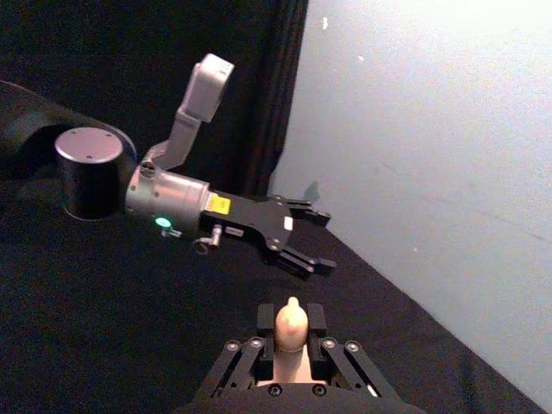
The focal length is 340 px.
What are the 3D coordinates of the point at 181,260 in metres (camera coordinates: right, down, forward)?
(-0.142, 0.081, 0.518)

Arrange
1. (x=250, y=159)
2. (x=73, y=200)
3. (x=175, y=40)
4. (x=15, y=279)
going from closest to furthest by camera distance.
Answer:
(x=73, y=200), (x=15, y=279), (x=175, y=40), (x=250, y=159)

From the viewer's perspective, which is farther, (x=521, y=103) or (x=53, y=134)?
(x=521, y=103)

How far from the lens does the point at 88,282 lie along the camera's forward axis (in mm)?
421

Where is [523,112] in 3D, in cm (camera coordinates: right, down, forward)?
(31.3, -11.9, 42.3)

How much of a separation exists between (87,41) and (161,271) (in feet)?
1.924

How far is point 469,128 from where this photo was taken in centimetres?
48.6

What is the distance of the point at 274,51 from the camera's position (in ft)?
3.012

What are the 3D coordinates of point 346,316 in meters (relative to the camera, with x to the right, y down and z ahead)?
(0.101, 0.153, 0.475)

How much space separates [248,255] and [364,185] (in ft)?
0.911

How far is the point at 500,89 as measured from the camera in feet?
1.473

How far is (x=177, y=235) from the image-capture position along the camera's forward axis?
0.370 meters

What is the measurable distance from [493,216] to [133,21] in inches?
32.18

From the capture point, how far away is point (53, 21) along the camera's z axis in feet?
2.322

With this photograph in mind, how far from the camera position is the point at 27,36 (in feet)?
2.290

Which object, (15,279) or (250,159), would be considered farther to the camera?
(250,159)

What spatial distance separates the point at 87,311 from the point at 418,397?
377 millimetres

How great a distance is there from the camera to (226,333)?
39.0 centimetres

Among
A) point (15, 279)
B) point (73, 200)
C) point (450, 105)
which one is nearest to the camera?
point (73, 200)

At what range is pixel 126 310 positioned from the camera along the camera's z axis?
15.34 inches

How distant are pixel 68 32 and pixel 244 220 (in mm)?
677

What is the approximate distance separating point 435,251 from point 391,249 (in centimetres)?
9.2

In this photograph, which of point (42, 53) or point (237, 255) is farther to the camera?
point (42, 53)
